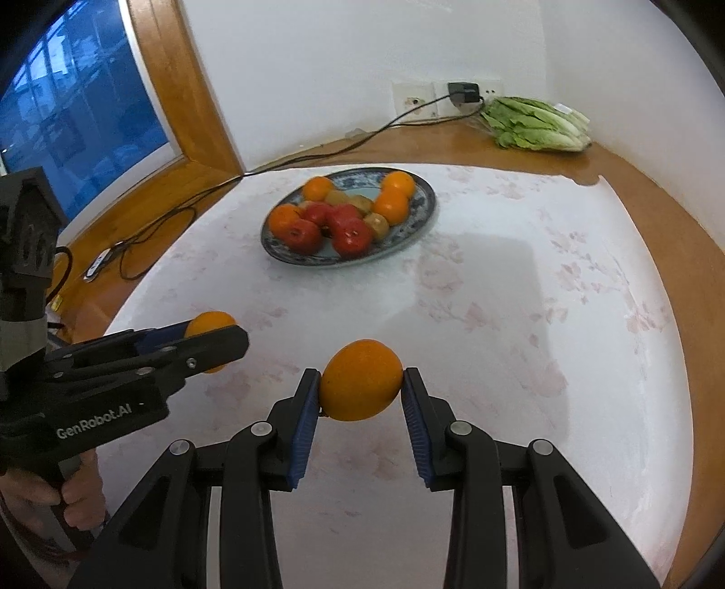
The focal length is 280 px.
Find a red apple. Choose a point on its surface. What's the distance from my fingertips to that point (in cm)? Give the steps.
Where the fingertips would meet: pixel (365, 382), depth ≈ 12.9 cm
Red apple: pixel (303, 236), depth ≈ 22.3 cm
Ahead = object depth - fingertip depth = 22.3 - 12.9 = 9.4 cm
Right of the fingertips ≈ -5.0 cm
Down from the fingertips ≈ -9.3 cm
Straight-line distance = sqrt(ahead^2 + right^2 + down^2) = sqrt(9.4^2 + (-5.0)^2 + (-9.3)^2) = 14.1 cm
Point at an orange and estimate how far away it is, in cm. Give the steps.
Pixel: (361, 381)
Edges: (333, 357), (384, 408)
Size in the image = sqrt((384 - 333)^2 + (408 - 357)^2) = 72 px
Physical size ≈ 3.0 cm
Distance = focal length * physical size / size in the image = 280 * 3.0 / 72 = 11.7 cm
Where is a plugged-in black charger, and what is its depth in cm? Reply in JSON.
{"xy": [461, 93], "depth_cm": 38.6}
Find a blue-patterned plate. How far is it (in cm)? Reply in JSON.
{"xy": [361, 181], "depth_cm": 31.4}
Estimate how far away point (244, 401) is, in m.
0.170
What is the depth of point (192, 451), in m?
0.062
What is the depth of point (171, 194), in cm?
45.3
